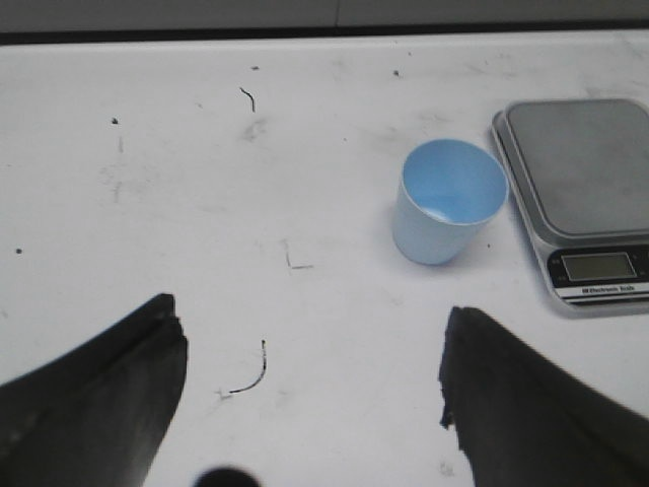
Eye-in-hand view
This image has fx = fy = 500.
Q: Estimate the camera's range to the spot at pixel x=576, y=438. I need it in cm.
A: I'd estimate 7.0 centimeters.
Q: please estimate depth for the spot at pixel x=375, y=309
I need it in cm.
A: Approximately 38.3 centimeters.
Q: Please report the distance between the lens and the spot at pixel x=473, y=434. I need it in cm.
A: Maybe 10.1 centimeters.
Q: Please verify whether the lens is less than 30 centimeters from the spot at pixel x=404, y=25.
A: nope
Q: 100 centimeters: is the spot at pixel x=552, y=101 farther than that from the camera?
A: nope
